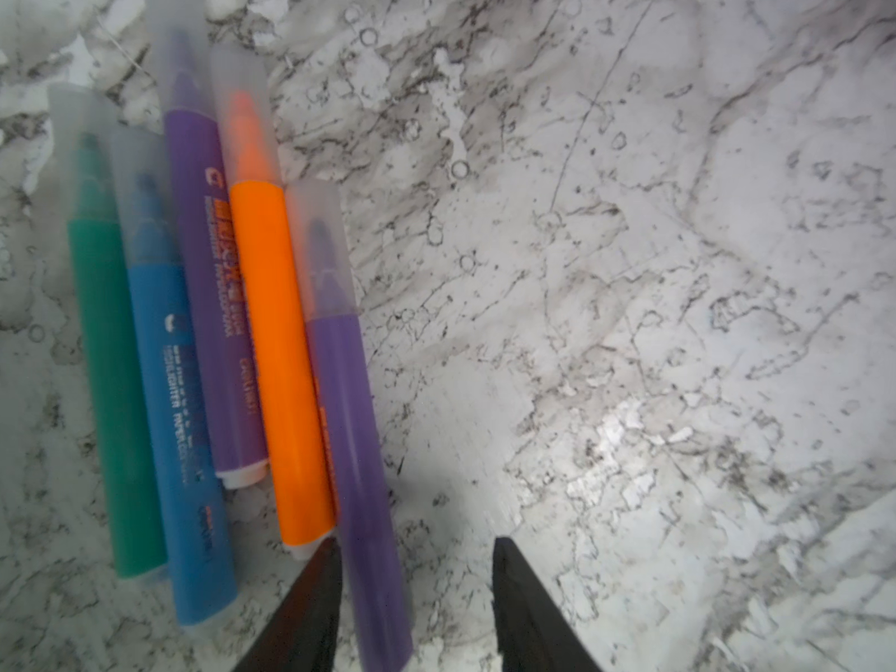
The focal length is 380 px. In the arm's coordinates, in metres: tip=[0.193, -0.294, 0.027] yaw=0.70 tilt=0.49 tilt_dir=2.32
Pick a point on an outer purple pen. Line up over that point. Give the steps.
Outer purple pen: at (357, 453)
Spot straight below the gripper: (414, 520)
Error right in the image ~ -0.016 m
Error up in the image ~ 0.021 m
Image right, in the arm's axes = (cos(yaw), sin(yaw)) = (cos(0.70), sin(0.70)) = (0.765, 0.644)
Image up, in the arm's axes = (-sin(yaw), cos(yaw)) = (-0.644, 0.765)
Move = error right * image right + error up * image up = -0.016 * (0.765, 0.644) + 0.021 * (-0.644, 0.765) = (-0.026, 0.006) m
Target = tip + move = (0.193, -0.294) + (-0.026, 0.006) = (0.167, -0.288) m
Length of the move = sqrt((-0.026)**2 + 0.006**2) = 0.027 m
Already lined up (within 0.02 m)? 0.027 >= 0.02, so no
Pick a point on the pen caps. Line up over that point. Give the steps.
Pen caps: at (321, 250)
Spot straight below the gripper: (414, 520)
Error right in the image ~ -0.028 m
Error up in the image ~ 0.076 m
Image right, in the arm's axes = (cos(yaw), sin(yaw)) = (cos(0.70), sin(0.70)) = (0.765, 0.644)
Image up, in the arm's axes = (-sin(yaw), cos(yaw)) = (-0.644, 0.765)
Move = error right * image right + error up * image up = -0.028 * (0.765, 0.644) + 0.076 * (-0.644, 0.765) = (-0.070, 0.040) m
Target = tip + move = (0.193, -0.294) + (-0.070, 0.040) = (0.123, -0.254) m
Length of the move = sqrt((-0.070)**2 + 0.040**2) = 0.081 m
Already lined up (within 0.02 m)? 0.081 >= 0.02, so no
